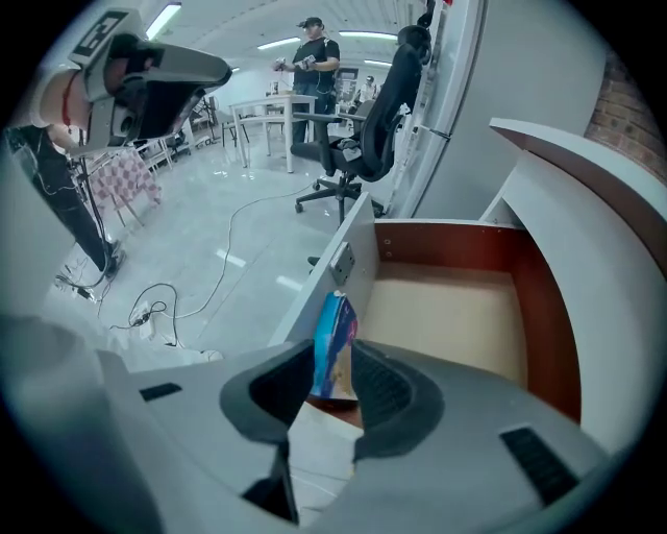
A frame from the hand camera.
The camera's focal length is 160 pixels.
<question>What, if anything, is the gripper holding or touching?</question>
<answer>It appears to be holding a small, mostly blue packet between its fingers.</answer>
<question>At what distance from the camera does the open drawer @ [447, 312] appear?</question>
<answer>~21.1cm</answer>
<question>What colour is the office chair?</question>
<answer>Black</answer>
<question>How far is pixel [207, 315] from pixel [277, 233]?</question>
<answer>~61.4cm</answer>
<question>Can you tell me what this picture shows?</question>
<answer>A gripper's wrist camera looks over a drawer and a small packet in a bright room with a glossy floor, an office chair, tables and people in the background.</answer>
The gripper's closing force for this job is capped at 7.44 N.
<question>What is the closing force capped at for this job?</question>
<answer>The closing force is capped at 7.44 N.</answer>
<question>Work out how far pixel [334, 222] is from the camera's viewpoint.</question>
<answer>~106.2cm</answer>
